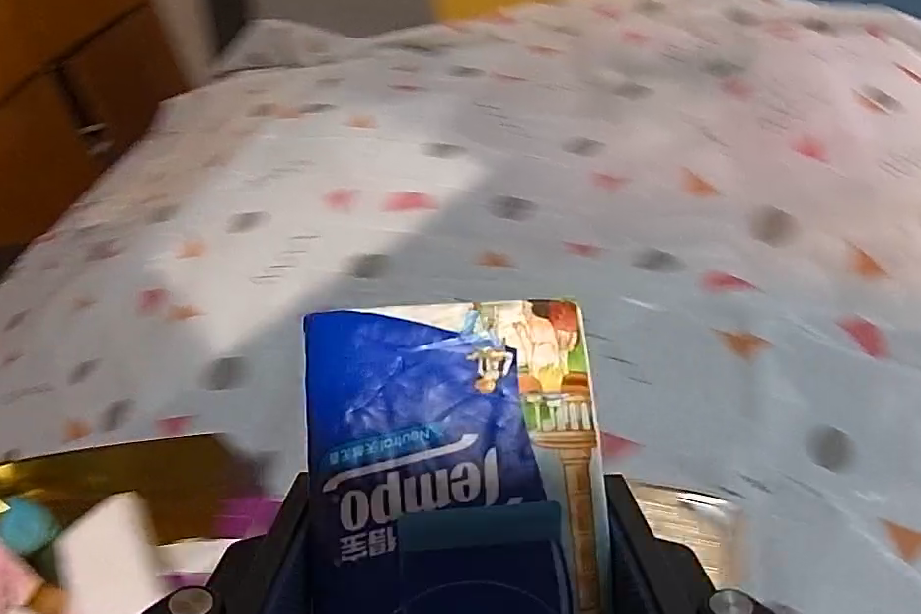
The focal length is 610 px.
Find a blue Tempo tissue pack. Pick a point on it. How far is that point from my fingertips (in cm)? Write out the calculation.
Where the fingertips would meet: pixel (462, 491), depth ≈ 12.9 cm
Blue Tempo tissue pack: pixel (458, 537), depth ≈ 9.2 cm
Ahead = object depth − fingertip depth = 9.2 − 12.9 = -3.7 cm
Right of the fingertips ≈ -0.1 cm
Down from the fingertips ≈ -0.3 cm
Distance = √(ahead² + right² + down²) = √((-3.7)² + (-0.1)² + (-0.3)²) = 3.7 cm
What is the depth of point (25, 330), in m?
0.55
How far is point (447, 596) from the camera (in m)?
0.09
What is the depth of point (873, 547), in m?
0.25
